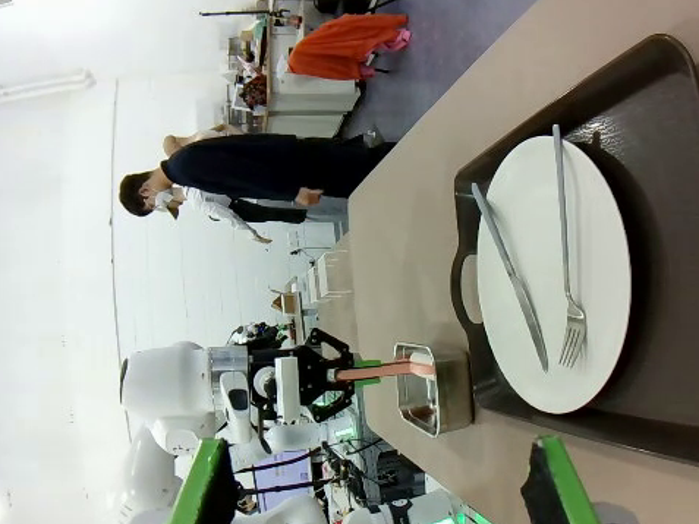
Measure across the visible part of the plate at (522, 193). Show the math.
True span ≈ 23.8 cm
Edge pixels: (554, 158), (554, 413)
Span in pixels = 413 − 158 = 255 px
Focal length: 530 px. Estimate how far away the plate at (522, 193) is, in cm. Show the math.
Distance = focal length × true span ÷ span in pixels = 530 × 23.8 ÷ 255 = 49.5 cm
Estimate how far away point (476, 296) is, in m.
0.663
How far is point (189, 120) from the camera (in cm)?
388.5
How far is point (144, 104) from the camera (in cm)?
376.1
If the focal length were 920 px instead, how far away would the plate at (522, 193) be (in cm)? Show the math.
Distance = focal length × true span ÷ span in pixels = 920 × 23.8 ÷ 255 = 85.9 cm
